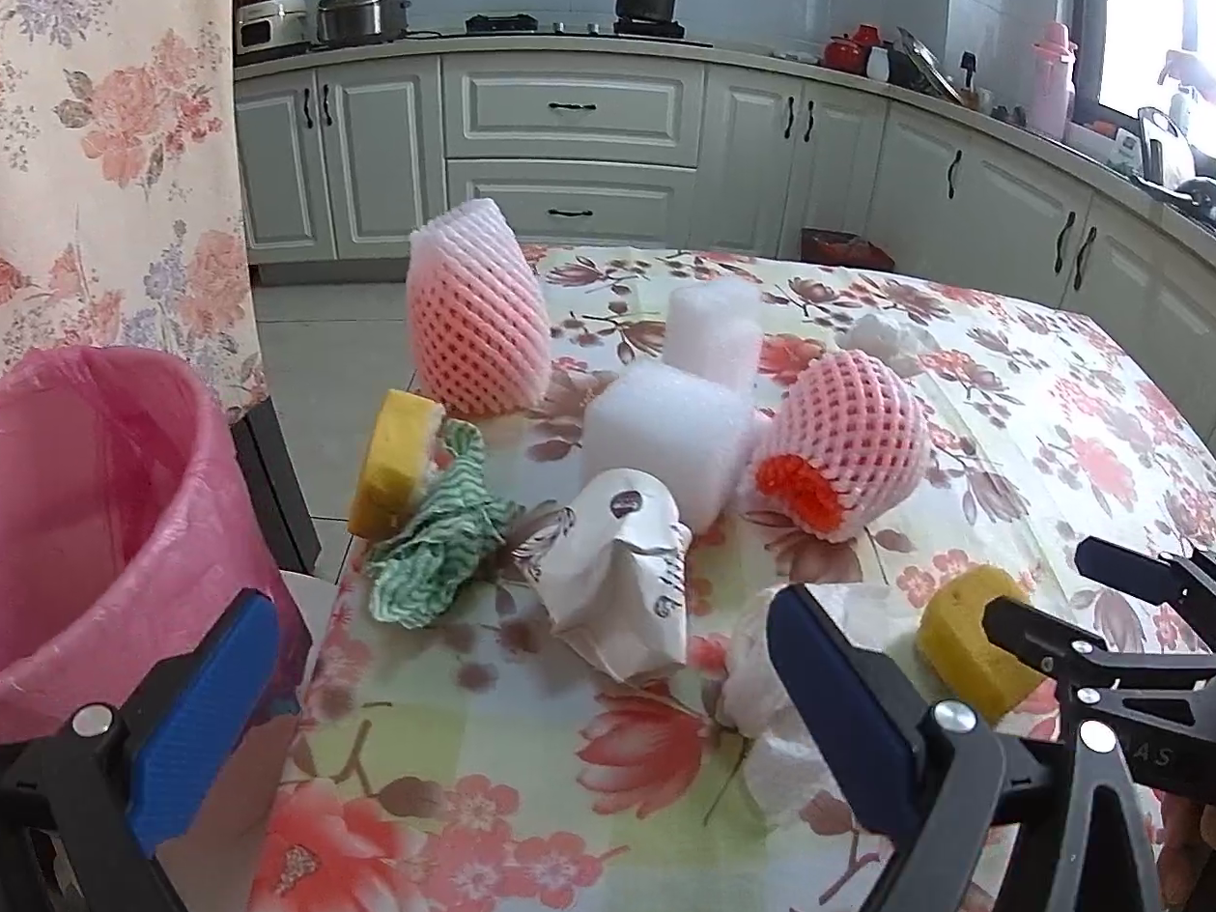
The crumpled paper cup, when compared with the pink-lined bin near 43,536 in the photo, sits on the right.
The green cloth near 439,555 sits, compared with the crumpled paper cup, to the left in the photo.
